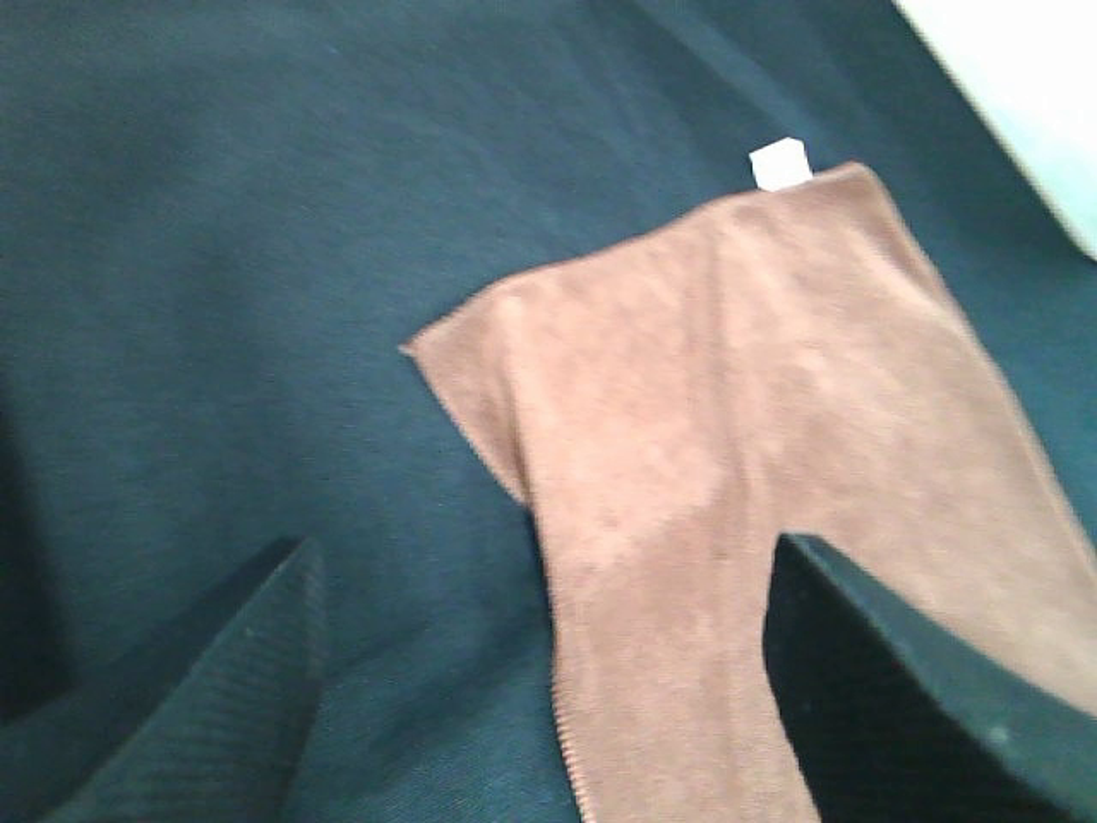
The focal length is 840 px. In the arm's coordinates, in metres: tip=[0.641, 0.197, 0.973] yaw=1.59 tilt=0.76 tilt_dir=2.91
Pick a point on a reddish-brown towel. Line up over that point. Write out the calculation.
Reddish-brown towel: pixel (756, 369)
Spot straight below the gripper: (387, 663)
Gap right in the image: about 0.182 m
Gap up in the image: about 0.150 m
Image right, in the arm's axes = (cos(yaw), sin(yaw)) = (cos(1.59), sin(1.59)) = (-0.019, 1.000)
Image up, in the arm's axes = (-sin(yaw), cos(yaw)) = (-1.000, -0.019)
Move = gap right * image right + gap up * image up = 0.182 * (-0.019, 1.000) + 0.150 * (-1.000, -0.019) = (-0.153, 0.179) m
Goal = tip + move = (0.641, 0.197) + (-0.153, 0.179) = (0.488, 0.376) m
Length of the move = sqrt((-0.153)^2 + 0.179^2) = 0.235 m
Lined up before the move (within 0.02 m)? 0.235 >= 0.02, so no
